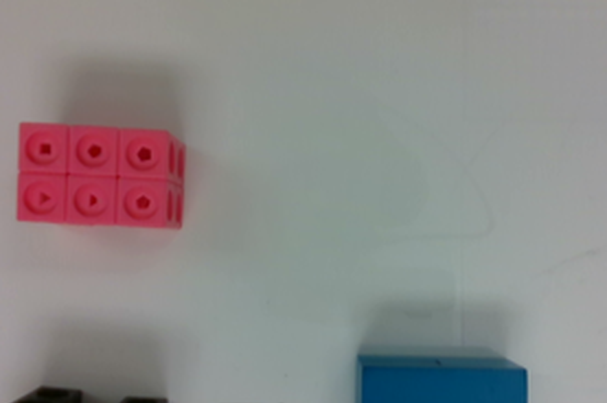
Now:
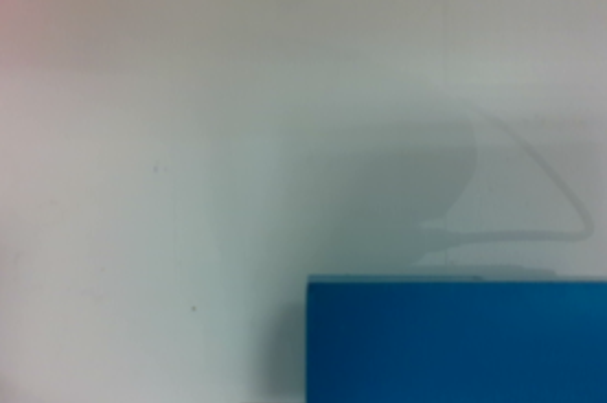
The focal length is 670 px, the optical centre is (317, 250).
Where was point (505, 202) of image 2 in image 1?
[455, 318]
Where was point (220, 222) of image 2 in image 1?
[302, 327]
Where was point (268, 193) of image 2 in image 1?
[328, 312]
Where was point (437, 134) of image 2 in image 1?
[418, 282]
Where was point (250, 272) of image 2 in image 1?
[318, 354]
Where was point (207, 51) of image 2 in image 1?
[297, 238]
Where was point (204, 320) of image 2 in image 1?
[293, 379]
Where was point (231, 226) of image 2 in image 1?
[308, 329]
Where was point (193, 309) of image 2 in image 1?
[287, 373]
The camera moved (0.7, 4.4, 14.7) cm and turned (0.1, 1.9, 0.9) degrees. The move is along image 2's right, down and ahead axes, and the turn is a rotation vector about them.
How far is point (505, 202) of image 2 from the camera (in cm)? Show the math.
Same point in image 1: (455, 318)
Lens distortion: small
With the camera's turn undone = (455, 318) rotated by (-0.1, -1.9, -0.9) degrees = (433, 317)
Parallax in y = 317 - 202 = 115 px
Pixels from centre = 317 - 250 = 67 px
Depth = (focal length × move down - pixels from centre × move ahead) / parallax = (670 × 4.4 - 67 × 14.7) / 115 = (2948 - 984.9) / 115 = 1963.1 / 115 = 17.1 cm
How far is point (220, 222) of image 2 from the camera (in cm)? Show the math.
Same point in image 1: (302, 327)
Lens distortion: small
With the camera's turn undone = (302, 327) rotated by (-0.1, -1.9, -0.9) degrees = (281, 329)
Parallax in y = 329 - 222 = 107 px
Pixels from centre = 329 - 250 = 79 px
Depth = (focal length × move down - pixels from centre × move ahead) / parallax = (670 × 4.4 - 79 × 14.7) / 107 = (2948 - 1161.3) / 107 = 1786.7 / 107 = 16.7 cm
